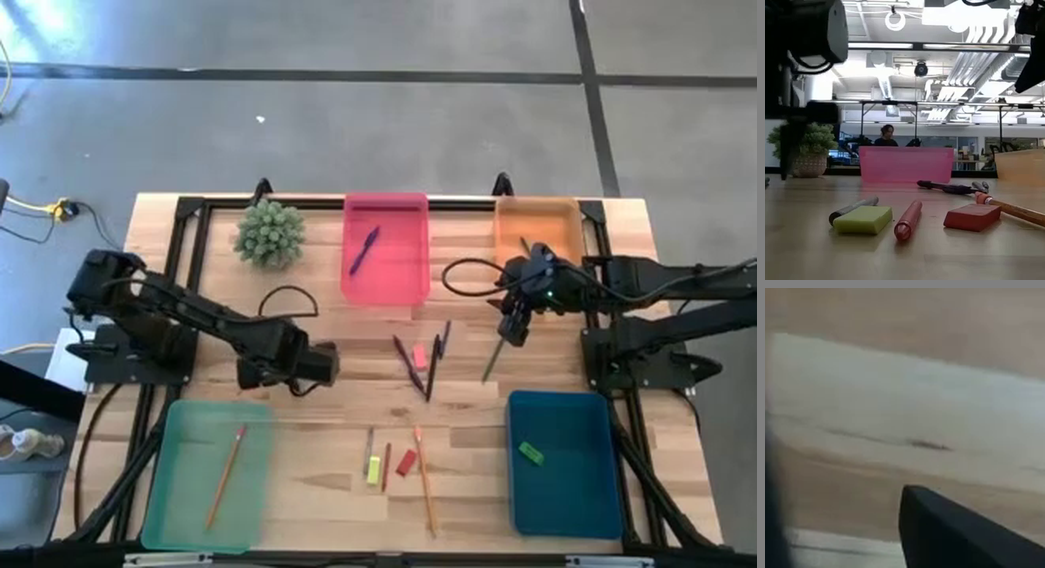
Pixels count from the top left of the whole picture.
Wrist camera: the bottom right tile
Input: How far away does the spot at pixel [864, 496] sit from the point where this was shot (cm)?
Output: 12.6
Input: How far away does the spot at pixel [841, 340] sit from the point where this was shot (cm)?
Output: 11.5
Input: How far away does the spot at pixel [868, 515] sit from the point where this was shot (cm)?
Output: 12.8
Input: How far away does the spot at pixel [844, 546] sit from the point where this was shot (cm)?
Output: 12.8
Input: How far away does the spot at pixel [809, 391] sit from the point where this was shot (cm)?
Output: 11.6
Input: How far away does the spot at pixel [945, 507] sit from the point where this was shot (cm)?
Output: 9.9
